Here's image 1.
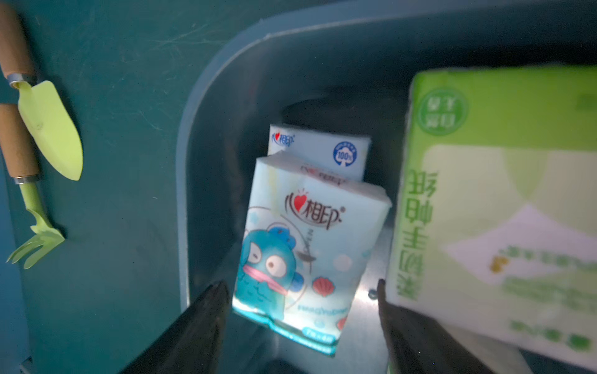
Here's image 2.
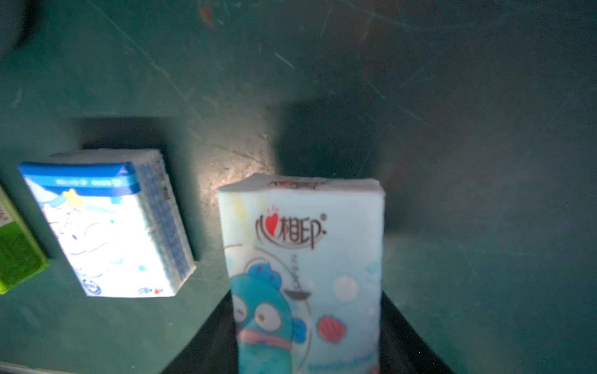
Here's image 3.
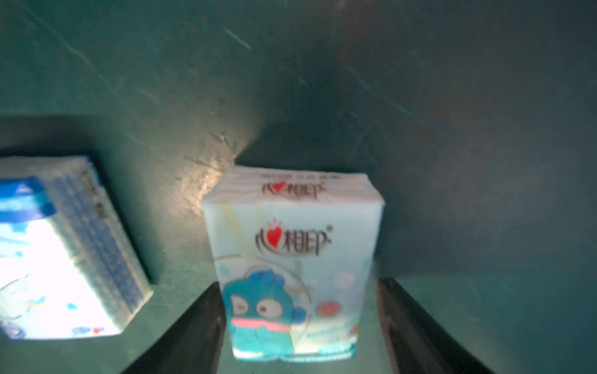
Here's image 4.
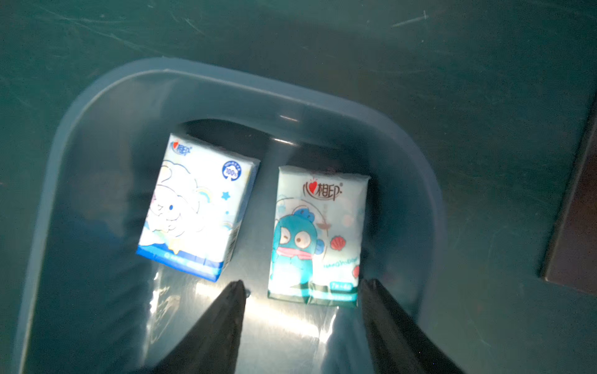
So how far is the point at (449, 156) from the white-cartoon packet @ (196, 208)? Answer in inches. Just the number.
6.6
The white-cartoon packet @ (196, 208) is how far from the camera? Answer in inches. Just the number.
4.7
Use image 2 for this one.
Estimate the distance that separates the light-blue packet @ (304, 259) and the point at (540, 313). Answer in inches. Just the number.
6.4
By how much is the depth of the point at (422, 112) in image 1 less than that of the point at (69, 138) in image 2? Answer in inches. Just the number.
1.9
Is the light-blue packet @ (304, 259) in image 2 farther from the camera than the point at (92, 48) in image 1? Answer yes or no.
no
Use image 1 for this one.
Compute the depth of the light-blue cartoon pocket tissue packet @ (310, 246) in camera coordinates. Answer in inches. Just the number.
3.1
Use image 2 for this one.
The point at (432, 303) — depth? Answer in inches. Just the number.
5.1
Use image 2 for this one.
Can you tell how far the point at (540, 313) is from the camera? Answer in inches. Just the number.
4.9
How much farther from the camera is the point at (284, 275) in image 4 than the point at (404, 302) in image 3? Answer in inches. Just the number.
1.6
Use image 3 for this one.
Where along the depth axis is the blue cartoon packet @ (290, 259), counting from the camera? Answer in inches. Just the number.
2.5
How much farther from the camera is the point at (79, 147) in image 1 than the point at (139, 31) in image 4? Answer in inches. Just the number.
2.8
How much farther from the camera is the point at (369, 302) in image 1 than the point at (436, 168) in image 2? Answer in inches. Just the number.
1.2
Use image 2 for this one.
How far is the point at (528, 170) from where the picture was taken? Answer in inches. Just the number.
3.7
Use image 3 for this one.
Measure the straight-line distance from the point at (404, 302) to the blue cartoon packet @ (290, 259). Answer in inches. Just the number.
1.9
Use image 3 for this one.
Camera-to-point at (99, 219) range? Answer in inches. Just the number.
3.3
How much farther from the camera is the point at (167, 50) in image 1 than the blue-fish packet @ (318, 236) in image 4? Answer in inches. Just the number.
1.8
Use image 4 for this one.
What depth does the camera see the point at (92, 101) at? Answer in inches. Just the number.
3.3
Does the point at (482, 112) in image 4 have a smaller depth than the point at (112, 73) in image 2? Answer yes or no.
no
